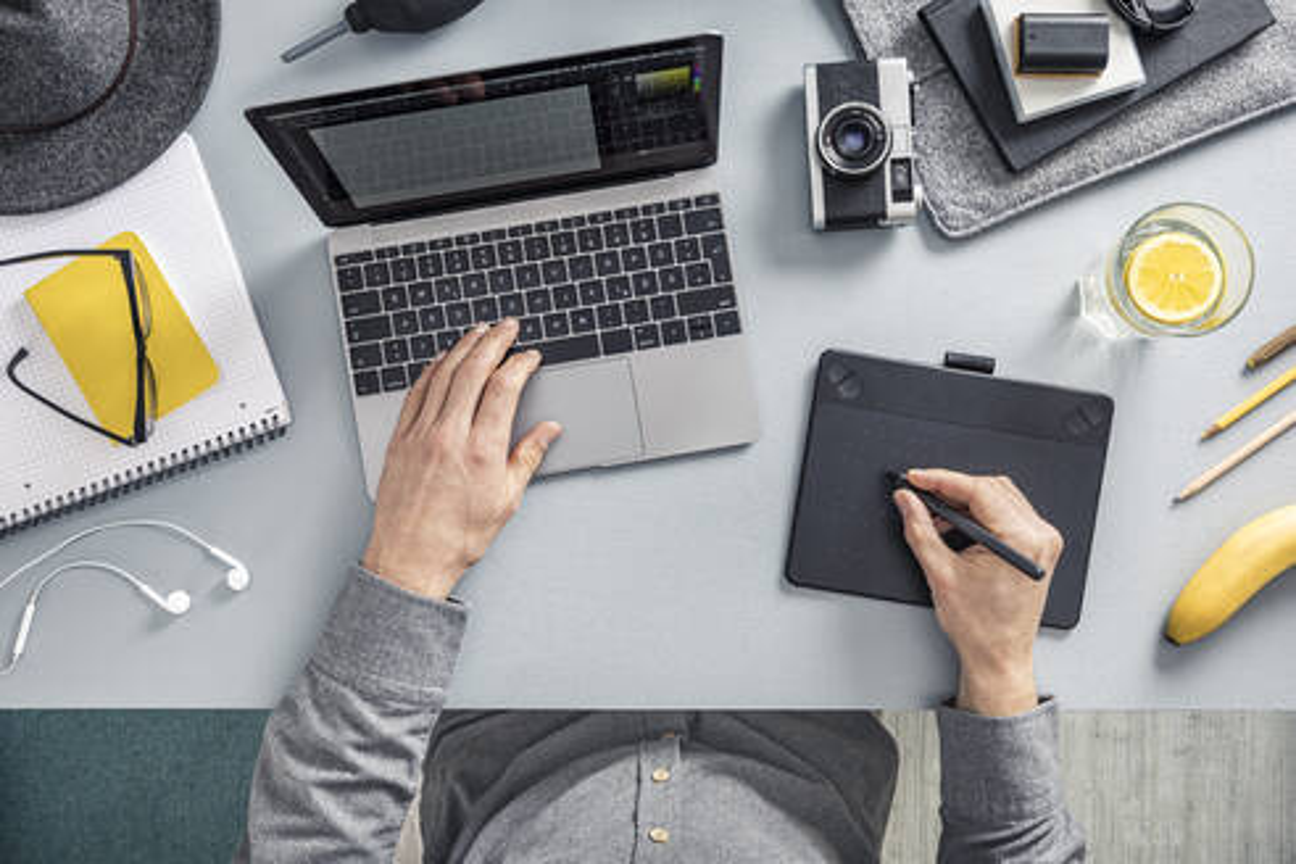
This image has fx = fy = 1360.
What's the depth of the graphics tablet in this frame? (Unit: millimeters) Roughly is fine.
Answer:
The graphics tablet lies at roughly 928 millimeters from the camera.
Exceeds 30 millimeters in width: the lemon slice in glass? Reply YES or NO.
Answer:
YES.
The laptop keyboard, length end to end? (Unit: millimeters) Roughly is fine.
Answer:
The overall length of the laptop keyboard works out to 263 millimeters.
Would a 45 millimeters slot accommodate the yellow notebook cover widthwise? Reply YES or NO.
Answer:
NO.
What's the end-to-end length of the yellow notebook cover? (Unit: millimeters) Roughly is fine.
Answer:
The true length of the yellow notebook cover, not its pixel size, is 126 millimeters.
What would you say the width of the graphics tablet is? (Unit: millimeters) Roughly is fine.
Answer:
The width across the graphics tablet works out to 208 millimeters.
